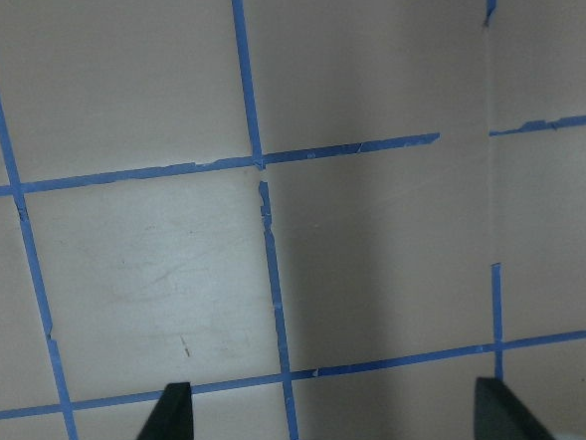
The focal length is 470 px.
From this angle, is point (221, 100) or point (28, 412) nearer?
point (221, 100)

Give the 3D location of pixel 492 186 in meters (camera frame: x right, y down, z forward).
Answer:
(0.211, -0.035, 0.489)

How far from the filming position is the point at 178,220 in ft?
1.578

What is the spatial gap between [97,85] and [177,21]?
0.098 meters

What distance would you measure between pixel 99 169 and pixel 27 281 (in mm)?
143

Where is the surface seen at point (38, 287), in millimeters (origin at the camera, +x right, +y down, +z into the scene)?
(-266, 70, 488)

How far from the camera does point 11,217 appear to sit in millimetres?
471

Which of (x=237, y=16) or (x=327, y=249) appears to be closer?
(x=237, y=16)

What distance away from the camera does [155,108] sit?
0.456 m

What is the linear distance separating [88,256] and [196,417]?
0.713ft

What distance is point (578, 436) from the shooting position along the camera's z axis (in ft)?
1.830

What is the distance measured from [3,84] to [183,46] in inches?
6.88

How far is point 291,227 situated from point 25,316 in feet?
0.972

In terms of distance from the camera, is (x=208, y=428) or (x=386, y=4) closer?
(x=386, y=4)

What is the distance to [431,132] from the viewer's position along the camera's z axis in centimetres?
47.4

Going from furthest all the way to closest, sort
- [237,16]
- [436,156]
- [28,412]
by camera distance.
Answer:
[28,412] > [436,156] > [237,16]

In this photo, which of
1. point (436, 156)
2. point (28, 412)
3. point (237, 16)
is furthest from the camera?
point (28, 412)

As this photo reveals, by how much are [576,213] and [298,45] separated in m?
0.346

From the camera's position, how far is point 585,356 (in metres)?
0.536

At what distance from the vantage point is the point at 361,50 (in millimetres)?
453

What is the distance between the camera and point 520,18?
0.454m

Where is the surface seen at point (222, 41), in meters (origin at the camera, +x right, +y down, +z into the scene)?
(-0.067, -0.171, 0.446)

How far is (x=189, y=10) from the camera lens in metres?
0.438
